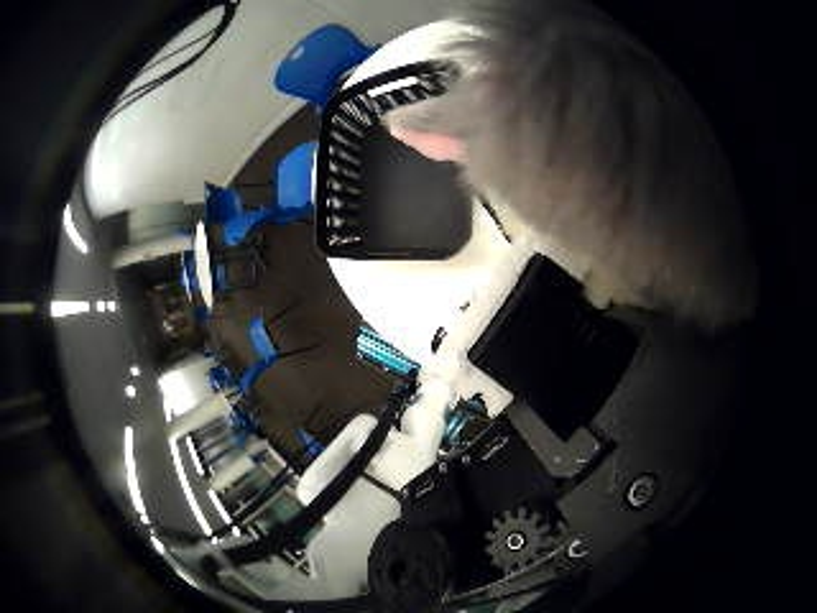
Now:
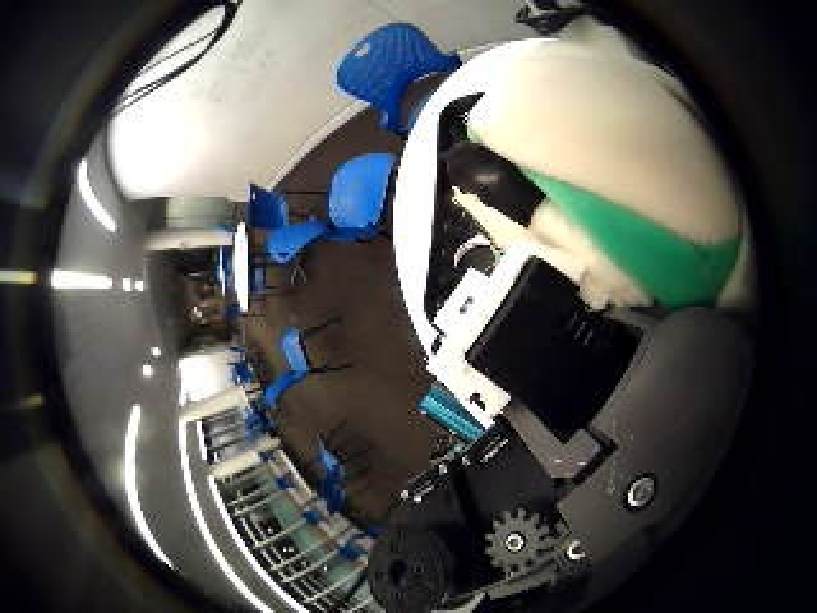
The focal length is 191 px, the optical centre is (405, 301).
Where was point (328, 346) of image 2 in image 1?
[291, 329]
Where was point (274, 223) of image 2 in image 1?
[228, 215]
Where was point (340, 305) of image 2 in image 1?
[299, 287]
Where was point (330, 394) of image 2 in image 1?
[302, 378]
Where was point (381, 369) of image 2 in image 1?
[343, 343]
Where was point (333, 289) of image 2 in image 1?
[290, 274]
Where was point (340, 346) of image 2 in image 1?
[304, 328]
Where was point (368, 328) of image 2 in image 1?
[327, 305]
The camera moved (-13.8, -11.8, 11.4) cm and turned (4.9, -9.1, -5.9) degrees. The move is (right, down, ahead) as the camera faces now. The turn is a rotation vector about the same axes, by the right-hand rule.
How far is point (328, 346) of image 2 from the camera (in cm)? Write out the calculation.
Same point in image 1: (291, 329)
Lens distortion: too large to triangulate
Depth by eye ≈ 218.4 cm
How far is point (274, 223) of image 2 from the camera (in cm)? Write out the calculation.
Same point in image 1: (228, 215)
Lens distortion: too large to triangulate
Depth by eye ≈ 134.5 cm
